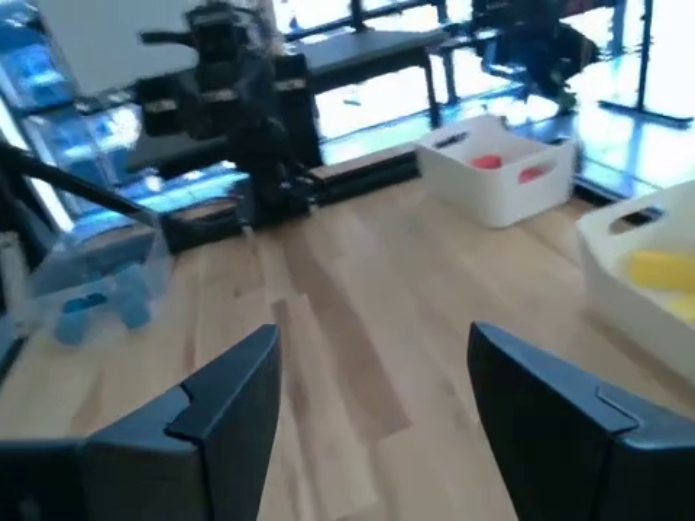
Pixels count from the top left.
- How far does the camera sit from point column 226, row 298?
- 57.9 centimeters.
- Distance to point column 656, row 99 exceeds distance to point column 623, row 400 by how much?
- 305.1 centimeters.
- what depth is point column 177, row 369 at
- 48.2 centimeters.
- Find out if point column 474, row 313 is farther than 20 centimeters from the camera
- Yep.
- ok so point column 126, row 226 and point column 129, row 397, which one is further away from the camera in this shot
- Point column 126, row 226.
